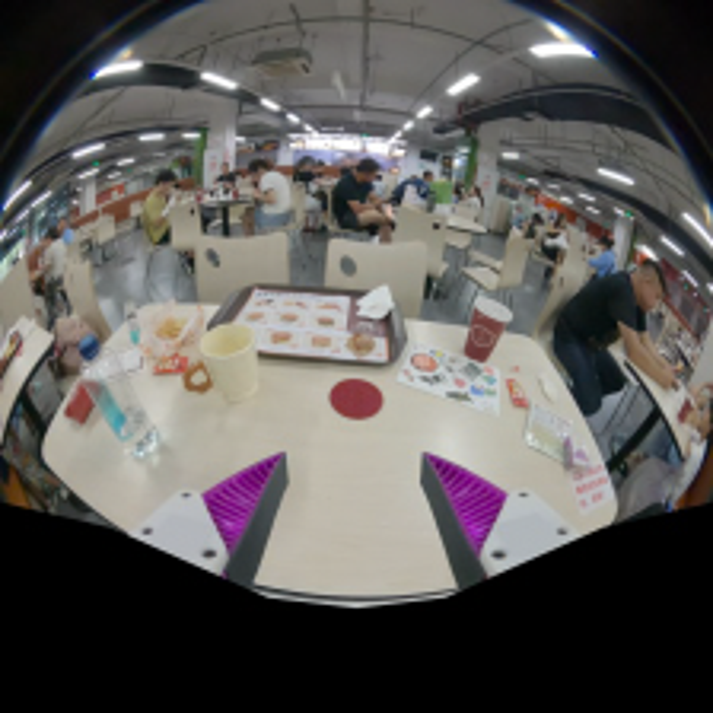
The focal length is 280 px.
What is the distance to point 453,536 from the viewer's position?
0.269 feet

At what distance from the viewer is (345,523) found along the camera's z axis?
0.971 ft

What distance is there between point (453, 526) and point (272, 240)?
88.4 centimetres

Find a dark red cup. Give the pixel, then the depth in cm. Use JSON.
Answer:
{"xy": [485, 332], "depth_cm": 52.8}

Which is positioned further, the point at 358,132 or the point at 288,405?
the point at 358,132

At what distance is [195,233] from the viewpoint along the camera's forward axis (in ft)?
5.760

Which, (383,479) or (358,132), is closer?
(383,479)

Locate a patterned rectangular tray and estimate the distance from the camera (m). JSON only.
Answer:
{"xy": [310, 323], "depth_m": 0.615}

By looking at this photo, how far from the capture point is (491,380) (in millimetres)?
532

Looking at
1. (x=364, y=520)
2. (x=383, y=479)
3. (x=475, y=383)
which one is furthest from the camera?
(x=475, y=383)

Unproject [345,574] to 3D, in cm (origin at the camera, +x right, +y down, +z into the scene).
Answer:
(-1.5, 25.1, 24.2)

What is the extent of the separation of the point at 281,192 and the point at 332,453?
2.618m

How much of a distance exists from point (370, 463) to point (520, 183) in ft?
25.319

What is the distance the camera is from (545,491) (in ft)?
1.080

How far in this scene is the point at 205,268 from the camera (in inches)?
31.58

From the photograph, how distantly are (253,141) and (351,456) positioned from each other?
797.6cm

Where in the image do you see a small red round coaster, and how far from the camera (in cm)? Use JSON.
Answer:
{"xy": [358, 399], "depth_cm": 46.3}

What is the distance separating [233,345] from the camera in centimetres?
44.0

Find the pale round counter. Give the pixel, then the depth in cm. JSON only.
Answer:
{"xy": [351, 479], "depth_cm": 34.8}

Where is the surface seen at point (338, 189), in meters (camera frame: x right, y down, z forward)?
(-0.175, -1.503, 2.204)

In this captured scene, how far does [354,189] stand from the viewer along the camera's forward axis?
218.0 centimetres

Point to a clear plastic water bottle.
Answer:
(119,415)
